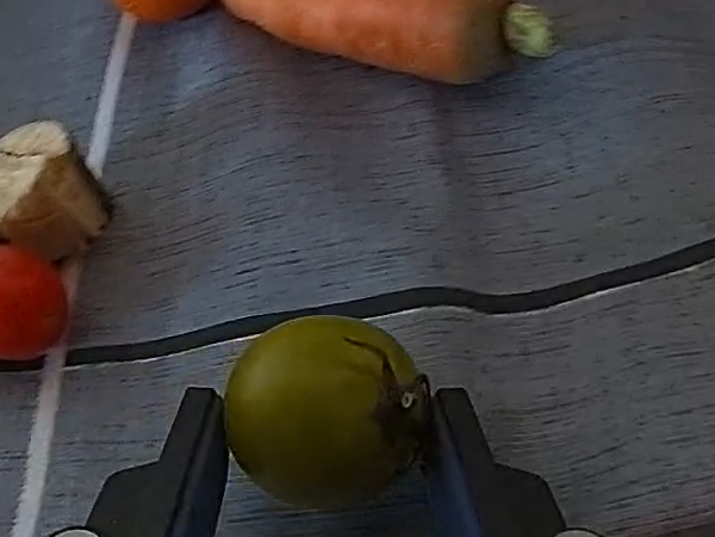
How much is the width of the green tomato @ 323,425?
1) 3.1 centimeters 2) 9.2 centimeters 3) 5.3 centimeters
1)

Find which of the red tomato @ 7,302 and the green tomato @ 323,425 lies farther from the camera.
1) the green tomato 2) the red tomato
2)

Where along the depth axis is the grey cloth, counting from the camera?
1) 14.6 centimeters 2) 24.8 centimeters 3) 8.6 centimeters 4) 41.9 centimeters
1)

